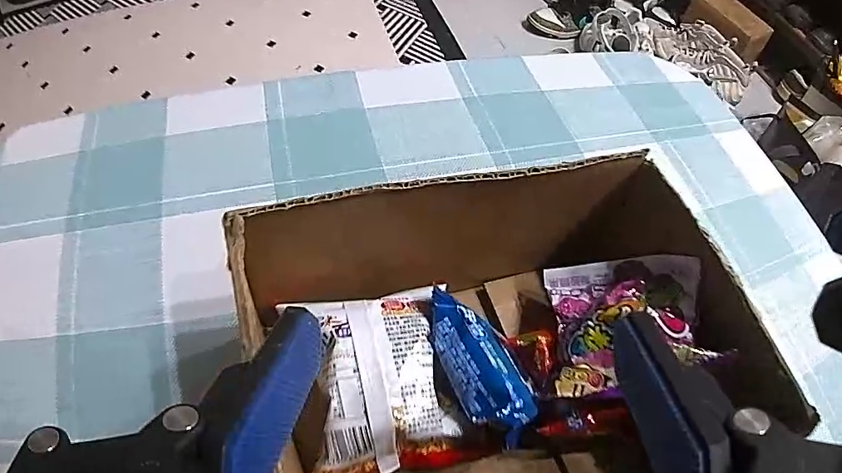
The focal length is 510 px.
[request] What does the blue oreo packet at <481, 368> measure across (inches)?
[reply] 1.1
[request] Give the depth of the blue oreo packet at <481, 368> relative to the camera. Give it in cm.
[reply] 20.5
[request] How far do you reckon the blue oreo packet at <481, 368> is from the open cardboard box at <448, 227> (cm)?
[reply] 6.5
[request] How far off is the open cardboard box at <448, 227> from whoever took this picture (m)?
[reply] 0.231
